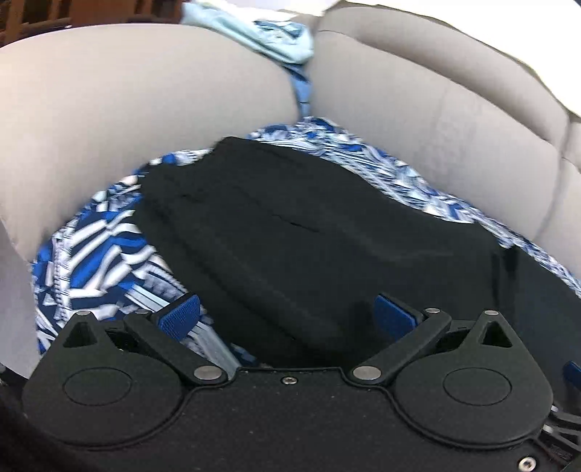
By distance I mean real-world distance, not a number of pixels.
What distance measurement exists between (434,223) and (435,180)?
0.956 feet

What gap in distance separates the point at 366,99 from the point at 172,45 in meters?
0.383

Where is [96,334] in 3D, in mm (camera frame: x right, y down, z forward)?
(-63, 34, 66)

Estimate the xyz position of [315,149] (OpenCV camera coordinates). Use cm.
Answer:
(3.8, -12.5, 40.7)

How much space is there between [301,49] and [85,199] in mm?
530

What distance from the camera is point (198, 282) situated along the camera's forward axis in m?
0.165

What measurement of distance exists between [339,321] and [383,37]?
0.600m

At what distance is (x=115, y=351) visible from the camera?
0.060 m

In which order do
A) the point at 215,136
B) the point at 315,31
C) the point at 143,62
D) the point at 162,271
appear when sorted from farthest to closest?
the point at 315,31, the point at 215,136, the point at 143,62, the point at 162,271

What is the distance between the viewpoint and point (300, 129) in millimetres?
465

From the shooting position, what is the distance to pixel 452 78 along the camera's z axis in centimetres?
44.1

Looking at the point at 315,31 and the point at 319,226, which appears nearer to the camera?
the point at 319,226

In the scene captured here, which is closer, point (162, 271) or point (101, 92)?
point (162, 271)

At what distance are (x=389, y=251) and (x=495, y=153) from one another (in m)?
0.441

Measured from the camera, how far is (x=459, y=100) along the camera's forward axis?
42.9 cm

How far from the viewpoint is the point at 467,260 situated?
21.5cm

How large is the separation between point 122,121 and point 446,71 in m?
0.599

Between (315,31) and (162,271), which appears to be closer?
(162,271)

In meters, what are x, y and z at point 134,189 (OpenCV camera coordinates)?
(-0.146, -0.038, 0.222)

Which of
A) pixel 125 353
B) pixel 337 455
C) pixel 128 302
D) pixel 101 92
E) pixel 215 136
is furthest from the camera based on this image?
pixel 215 136

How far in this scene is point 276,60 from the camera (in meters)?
0.464

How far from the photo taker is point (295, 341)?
144 mm

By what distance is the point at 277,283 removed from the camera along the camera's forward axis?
16.3 cm
